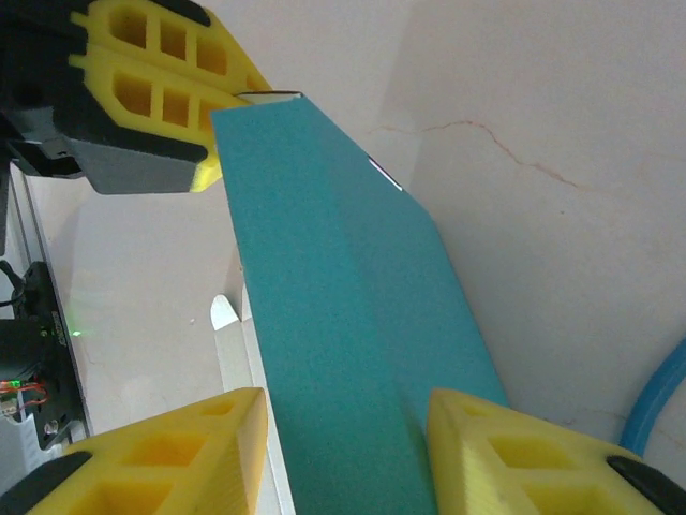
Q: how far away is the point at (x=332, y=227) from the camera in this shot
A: Looks like 0.104 meters.
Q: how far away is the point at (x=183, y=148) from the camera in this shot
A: Looks like 0.121 meters.
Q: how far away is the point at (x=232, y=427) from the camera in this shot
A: Looks like 0.072 meters.
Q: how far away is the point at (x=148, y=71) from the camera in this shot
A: Looks like 0.114 meters.
